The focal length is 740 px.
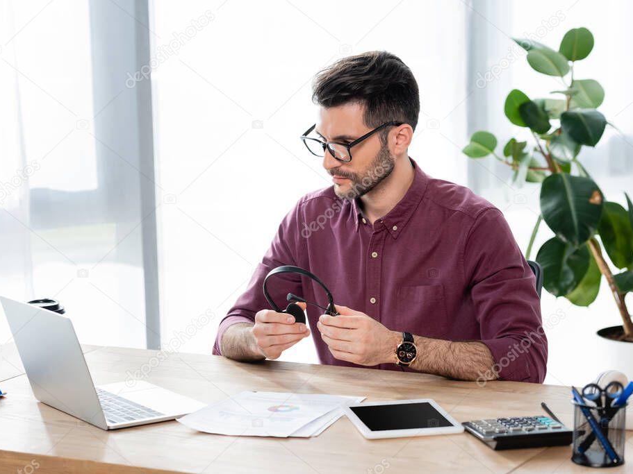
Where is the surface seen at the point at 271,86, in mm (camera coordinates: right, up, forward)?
(-210, 701, 3424)

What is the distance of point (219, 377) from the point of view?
1.72 metres

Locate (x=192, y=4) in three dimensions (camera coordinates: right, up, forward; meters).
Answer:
(-0.59, 1.10, 3.49)

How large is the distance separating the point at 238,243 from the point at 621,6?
1.95 m

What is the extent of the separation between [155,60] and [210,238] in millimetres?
900

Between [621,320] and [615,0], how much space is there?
1299mm

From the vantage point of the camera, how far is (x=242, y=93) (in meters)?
3.47

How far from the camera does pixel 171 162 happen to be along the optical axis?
359cm

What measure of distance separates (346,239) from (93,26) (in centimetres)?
198

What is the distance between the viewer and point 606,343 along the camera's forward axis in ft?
8.79

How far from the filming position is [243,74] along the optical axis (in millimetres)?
3467

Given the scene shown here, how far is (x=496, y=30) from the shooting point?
124 inches

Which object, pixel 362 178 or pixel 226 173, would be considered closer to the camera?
pixel 362 178

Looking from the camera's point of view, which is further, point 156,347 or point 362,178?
point 156,347

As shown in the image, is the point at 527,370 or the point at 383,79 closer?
the point at 527,370

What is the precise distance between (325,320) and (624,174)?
6.37ft

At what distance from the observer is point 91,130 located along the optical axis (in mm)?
3439

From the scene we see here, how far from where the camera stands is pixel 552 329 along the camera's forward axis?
3.17m

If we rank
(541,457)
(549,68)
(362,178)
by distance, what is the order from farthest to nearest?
(549,68)
(362,178)
(541,457)

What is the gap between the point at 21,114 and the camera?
3169 millimetres

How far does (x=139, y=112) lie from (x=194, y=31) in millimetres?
473

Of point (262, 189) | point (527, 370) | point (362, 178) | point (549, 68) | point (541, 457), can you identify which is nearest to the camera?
point (541, 457)

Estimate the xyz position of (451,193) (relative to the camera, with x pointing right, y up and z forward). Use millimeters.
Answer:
(376, 122, 2059)
